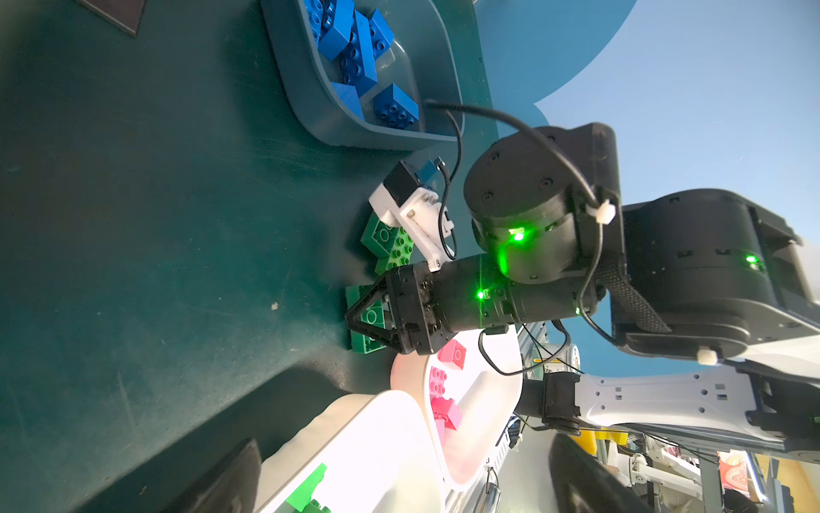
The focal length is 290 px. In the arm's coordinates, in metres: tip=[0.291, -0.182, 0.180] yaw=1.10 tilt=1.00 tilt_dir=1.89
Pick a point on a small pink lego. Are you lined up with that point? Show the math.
Small pink lego: at (451, 355)
Where the gripper would land if lowered straight down: (226, 381)
Error right in the image ≈ 0.267 m
Error up in the image ≈ -0.001 m
Image right, in the arm's axes = (cos(yaw), sin(yaw)) = (cos(1.10), sin(1.10)) = (0.454, 0.891)
Image up, in the arm's axes = (-sin(yaw), cos(yaw)) = (-0.891, 0.454)
Move = error right * image right + error up * image up = 0.267 * (0.454, 0.891) + (-0.001) * (-0.891, 0.454) = (0.122, 0.237) m
Goal = tip + move = (0.291, -0.182) + (0.122, 0.237) = (0.413, 0.055) m
Length of the move = sqrt(0.122^2 + 0.237^2) = 0.267 m
Lined up (within 0.02 m)? 0.267 >= 0.02, so no
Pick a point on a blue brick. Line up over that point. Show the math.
Blue brick: at (394, 105)
Where the gripper would land if lowered straight down: (226, 381)
Error right in the image ≈ 0.137 m
Error up in the image ≈ 0.269 m
Image right, in the arm's axes = (cos(yaw), sin(yaw)) = (cos(1.10), sin(1.10)) = (0.454, 0.891)
Image up, in the arm's axes = (-sin(yaw), cos(yaw)) = (-0.891, 0.454)
Move = error right * image right + error up * image up = 0.137 * (0.454, 0.891) + 0.269 * (-0.891, 0.454) = (-0.177, 0.244) m
Goal = tip + move = (0.291, -0.182) + (-0.177, 0.244) = (0.114, 0.062) m
Length of the move = sqrt((-0.177)^2 + 0.244^2) = 0.301 m
Lined up to begin with (within 0.02 m)? 0.301 >= 0.02, so no
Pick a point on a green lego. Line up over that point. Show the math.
Green lego: at (380, 236)
Where the gripper would land if lowered straight down: (226, 381)
Error right in the image ≈ 0.127 m
Error up in the image ≈ 0.123 m
Image right, in the arm's axes = (cos(yaw), sin(yaw)) = (cos(1.10), sin(1.10)) = (0.454, 0.891)
Image up, in the arm's axes = (-sin(yaw), cos(yaw)) = (-0.891, 0.454)
Move = error right * image right + error up * image up = 0.127 * (0.454, 0.891) + 0.123 * (-0.891, 0.454) = (-0.052, 0.169) m
Goal = tip + move = (0.291, -0.182) + (-0.052, 0.169) = (0.239, -0.013) m
Length of the move = sqrt((-0.052)^2 + 0.169^2) = 0.177 m
Lined up to begin with (within 0.02 m)? 0.177 >= 0.02, so no
